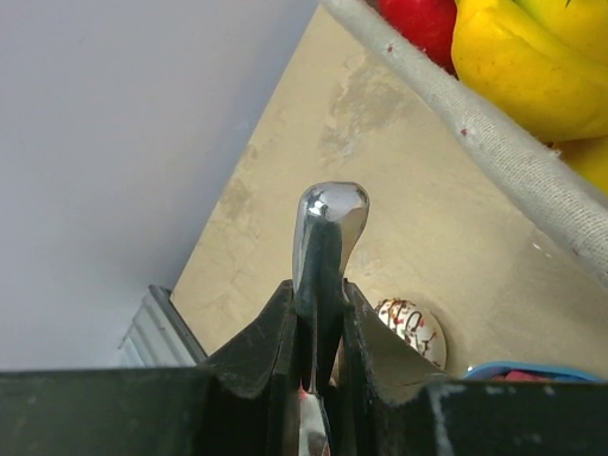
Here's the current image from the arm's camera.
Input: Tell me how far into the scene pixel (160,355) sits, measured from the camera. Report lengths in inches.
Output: 21.4 in
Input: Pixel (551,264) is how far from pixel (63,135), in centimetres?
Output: 44.7 cm
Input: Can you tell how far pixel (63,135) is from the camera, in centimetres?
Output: 46.9 cm
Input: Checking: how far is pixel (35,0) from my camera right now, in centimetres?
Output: 41.2 cm
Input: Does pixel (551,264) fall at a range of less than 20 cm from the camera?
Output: no
